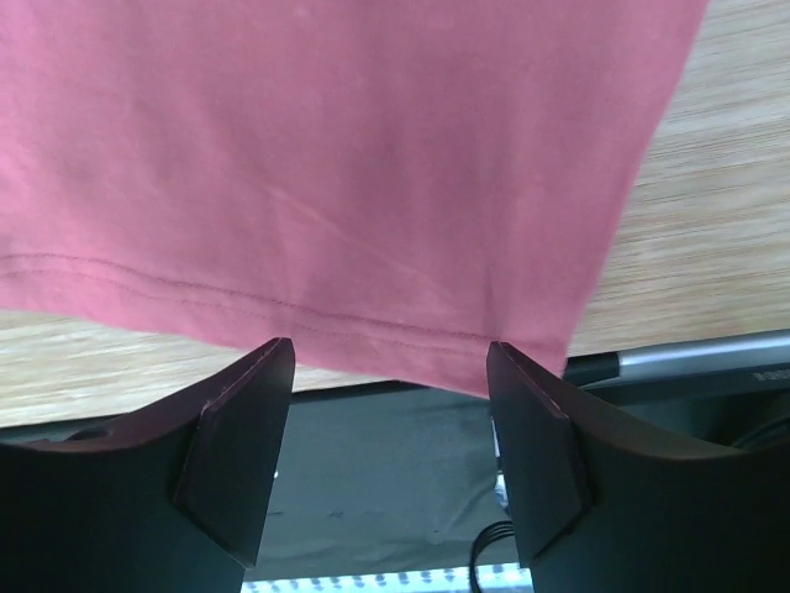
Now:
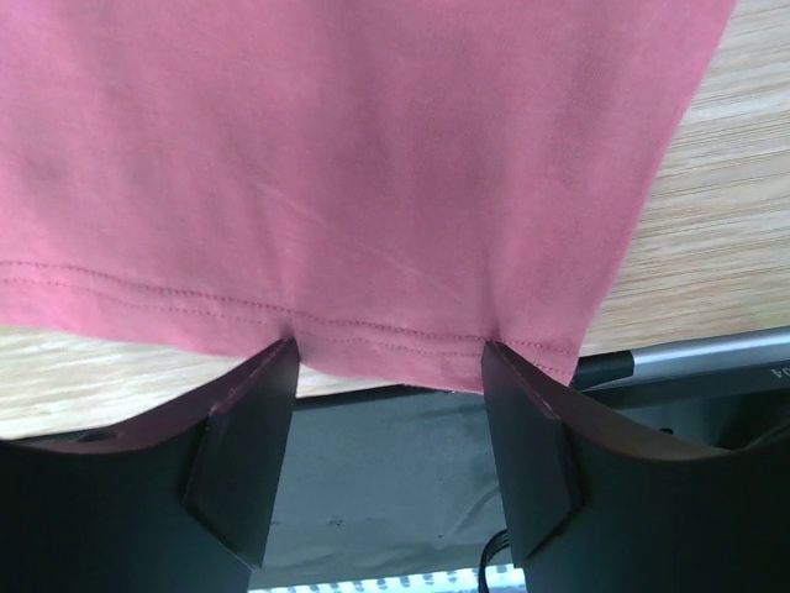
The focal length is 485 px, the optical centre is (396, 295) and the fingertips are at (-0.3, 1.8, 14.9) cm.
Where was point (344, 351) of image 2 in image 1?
[343, 346]
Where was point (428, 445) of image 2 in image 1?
[425, 440]
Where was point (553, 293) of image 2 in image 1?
[541, 293]
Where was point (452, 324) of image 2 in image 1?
[445, 320]
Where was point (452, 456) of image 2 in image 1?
[447, 452]
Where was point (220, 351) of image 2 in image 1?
[229, 343]
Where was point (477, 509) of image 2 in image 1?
[471, 505]
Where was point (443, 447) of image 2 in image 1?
[439, 443]
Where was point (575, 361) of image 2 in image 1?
[564, 361]
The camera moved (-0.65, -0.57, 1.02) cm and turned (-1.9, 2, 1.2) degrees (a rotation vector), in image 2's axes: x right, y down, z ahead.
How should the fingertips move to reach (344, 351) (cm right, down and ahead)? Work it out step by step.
Same point in image 1: (343, 346)
Lens distortion: small
Without the rotation = (343, 346) rotated by (1.9, -2, -1.2) degrees = (327, 331)
Shift in y = 331 − 351 = -20 px
Pixels from centre = 331 − 295 = 36 px
Depth = (focal length × move down − pixels from centre × move ahead) ÷ shift = (485 × (-0.57) − 36 × 1.02) ÷ (-20) = (-276.45 − 36.72) ÷ (-20) = -313.17 ÷ (-20) = 15.7 cm
Right of the camera = (x − centre x) × depth ÷ focal length = (344 − 396) × 15.7 ÷ 485 = -1.7 cm
Down from the camera = (y − centre y) × depth ÷ focal length = (351 − 295) × 15.7 ÷ 485 = 1.8 cm
Offset = (right, down, depth) − fingertips = (-1.7, 1.8, 15.7) − (-0.3, 1.8, 14.9) = (-1.4, 0.0, 0.8) cm
Between the fingers? yes
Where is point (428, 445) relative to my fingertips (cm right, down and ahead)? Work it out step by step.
Same point in image 1: (425, 440)
Lens distortion: small
Without the rotation = (425, 440) rotated by (1.9, -2, -1.2) degrees = (411, 422)
Shift in y = 422 − 445 = -23 px
Pixels from centre = 422 − 295 = 127 px
Depth = (focal length × move down − pixels from centre × move ahead) ÷ shift = (485 × (-0.57) − 127 × 1.02) ÷ (-23) = (-276.45 − 129.54) ÷ (-23) = -405.99 ÷ (-23) = 17.7 cm
Right of the camera = (x − centre x) × depth ÷ focal length = (428 − 396) × 17.7 ÷ 485 = 1.2 cm
Down from the camera = (y − centre y) × depth ÷ focal length = (445 − 295) × 17.7 ÷ 485 = 5.5 cm
Offset = (right, down, depth) − fingertips = (1.2, 5.5, 17.7) − (-0.3, 1.8, 14.9) = (1.5, 3.7, 2.8) cm
Between the fingers? no
